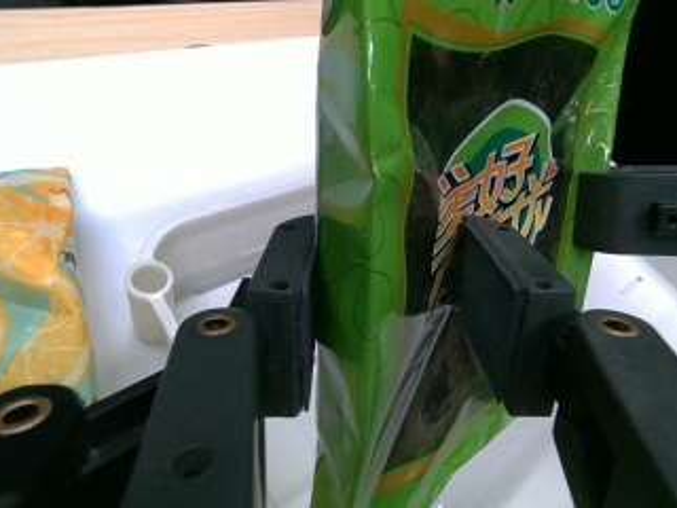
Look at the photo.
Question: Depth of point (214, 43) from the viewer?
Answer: Roughly 36.3 centimeters

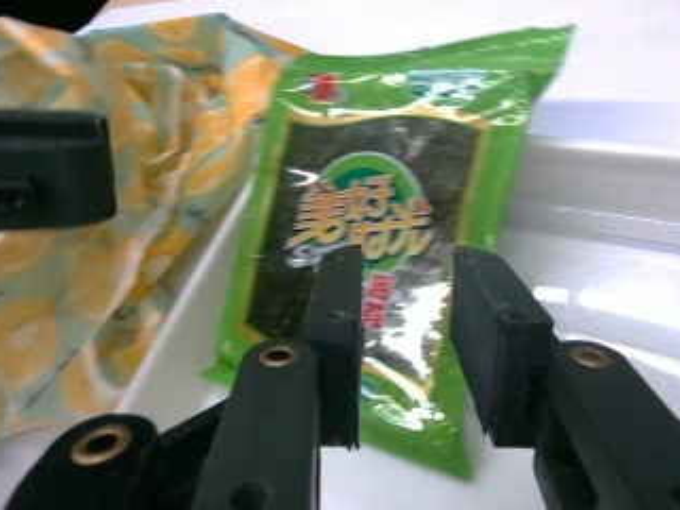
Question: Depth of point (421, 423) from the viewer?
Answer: Roughly 14.7 centimeters

